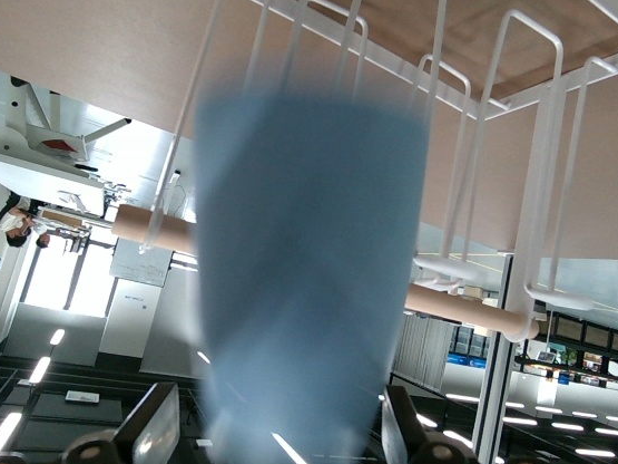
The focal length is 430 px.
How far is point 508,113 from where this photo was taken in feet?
1.12

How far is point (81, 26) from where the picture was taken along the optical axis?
1.211 ft

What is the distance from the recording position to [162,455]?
0.446 feet

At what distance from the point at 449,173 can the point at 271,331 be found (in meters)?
0.42

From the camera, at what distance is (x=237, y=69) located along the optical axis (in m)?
0.38

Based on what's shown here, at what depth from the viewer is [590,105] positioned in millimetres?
313

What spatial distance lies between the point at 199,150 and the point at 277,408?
0.265 ft

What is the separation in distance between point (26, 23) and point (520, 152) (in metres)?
0.47

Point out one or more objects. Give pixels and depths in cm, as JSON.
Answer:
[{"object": "wooden dowel", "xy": [462, 306], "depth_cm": 23.9}, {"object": "light-blue cup", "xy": [305, 274], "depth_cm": 13.5}, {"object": "rack", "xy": [538, 165], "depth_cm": 27.3}]

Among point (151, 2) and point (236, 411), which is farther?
point (151, 2)

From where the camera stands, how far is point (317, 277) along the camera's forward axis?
0.14 metres

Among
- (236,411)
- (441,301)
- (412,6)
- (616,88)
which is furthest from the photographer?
(616,88)

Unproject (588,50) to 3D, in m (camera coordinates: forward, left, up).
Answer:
(0.257, -0.167, 0.108)

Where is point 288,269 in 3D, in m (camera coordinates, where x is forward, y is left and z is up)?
(0.134, 0.006, -0.012)

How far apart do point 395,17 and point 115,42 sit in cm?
26.1

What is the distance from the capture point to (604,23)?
23.5cm

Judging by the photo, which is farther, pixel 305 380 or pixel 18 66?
pixel 18 66

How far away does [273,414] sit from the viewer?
0.13 m
